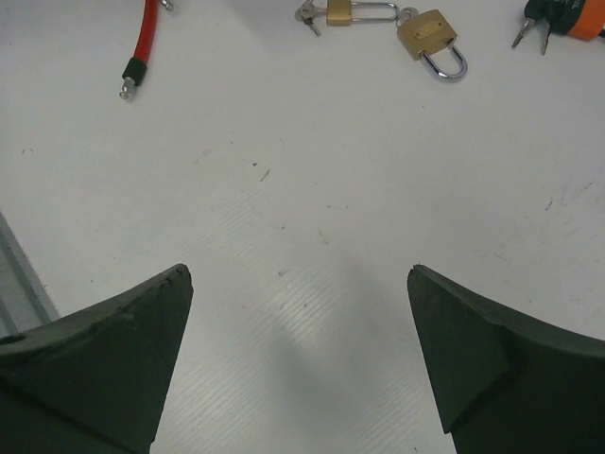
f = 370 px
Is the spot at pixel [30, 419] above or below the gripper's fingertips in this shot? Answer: below
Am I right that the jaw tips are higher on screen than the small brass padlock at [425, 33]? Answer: no
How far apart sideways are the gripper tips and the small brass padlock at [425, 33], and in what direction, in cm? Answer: 12.6 cm right
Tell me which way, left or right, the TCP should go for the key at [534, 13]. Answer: right
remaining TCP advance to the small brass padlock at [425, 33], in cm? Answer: approximately 31.1 cm
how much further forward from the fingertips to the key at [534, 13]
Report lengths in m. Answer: approximately 0.324 m
